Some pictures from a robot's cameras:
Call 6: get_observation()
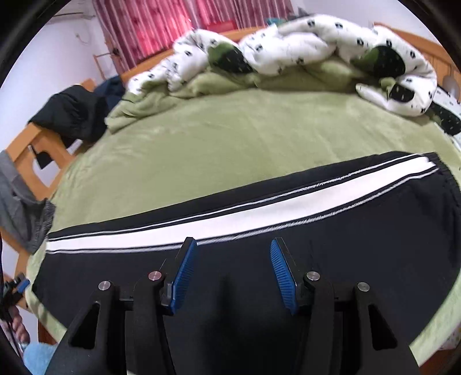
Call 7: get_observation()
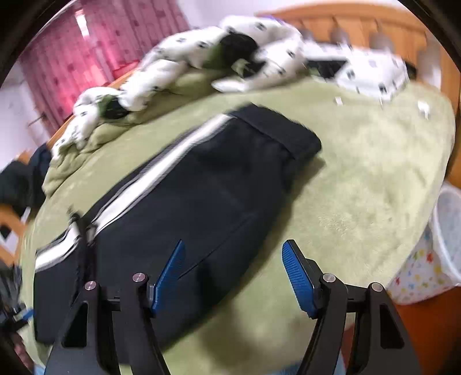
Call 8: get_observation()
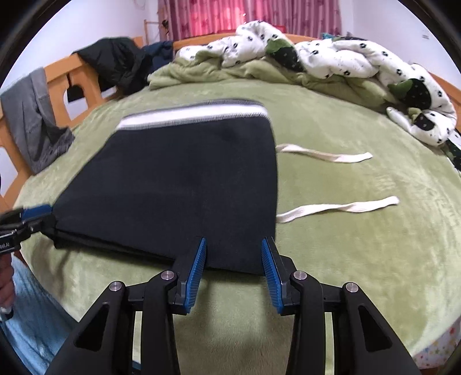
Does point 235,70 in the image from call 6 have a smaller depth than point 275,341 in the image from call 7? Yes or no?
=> no
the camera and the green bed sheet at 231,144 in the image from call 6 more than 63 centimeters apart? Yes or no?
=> no
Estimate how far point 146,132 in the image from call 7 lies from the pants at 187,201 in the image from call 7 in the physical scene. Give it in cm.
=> around 44.9 centimeters
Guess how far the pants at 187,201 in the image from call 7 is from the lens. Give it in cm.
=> around 21.5 centimeters
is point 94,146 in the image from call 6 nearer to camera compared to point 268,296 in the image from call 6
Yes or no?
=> no
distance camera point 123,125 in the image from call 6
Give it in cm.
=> around 69.7 centimeters
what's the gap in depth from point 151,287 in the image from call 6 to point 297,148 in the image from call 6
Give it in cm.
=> around 24.3 centimeters
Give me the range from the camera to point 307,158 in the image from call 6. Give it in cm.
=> around 28.6 centimeters
